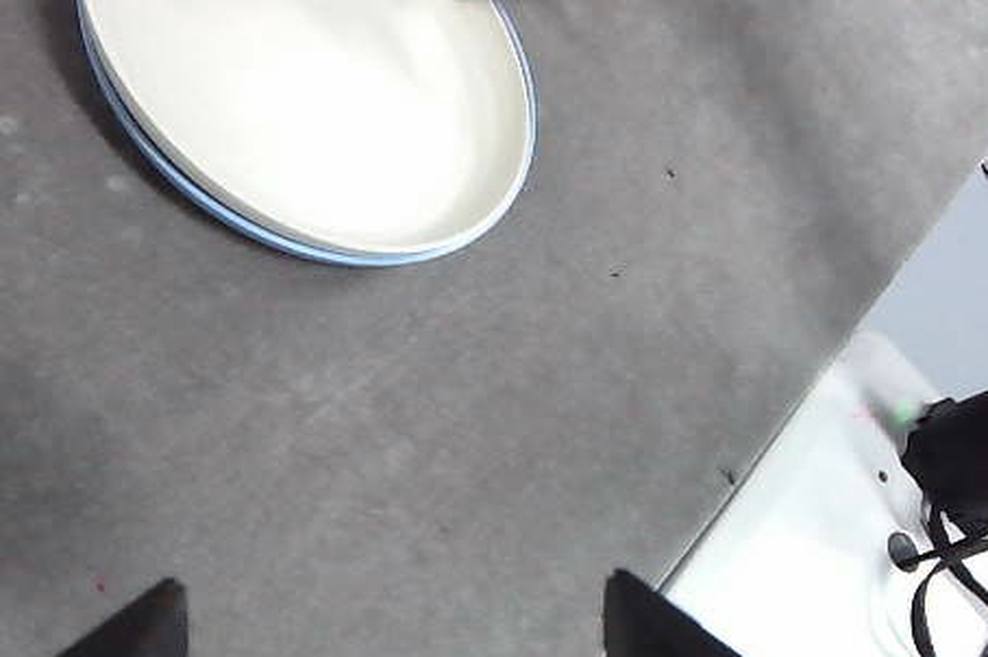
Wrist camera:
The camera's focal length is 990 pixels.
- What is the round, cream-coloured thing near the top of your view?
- It's a shallow dish, like a plate or bowl, with a blue rim.
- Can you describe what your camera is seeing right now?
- I'm looking down at a mottled grey surface with a pale, blue-edged dish at the top, partly cut off by the frame. Two dark gripper tips show along the bottom edge. Past the surface's edge on the right, there is a white area with a black object and some black straps or cables.
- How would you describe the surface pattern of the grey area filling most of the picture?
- Mottled, with faint lighter patches
- The white plate at (x=307, y=40): offset from the fingertips, in the hand frame? (Unit: millimetres) Write numbers in words.
- left: forty-one millimetres, up: fifty-three millimetres, forward: three hundred fifty-three millimetres
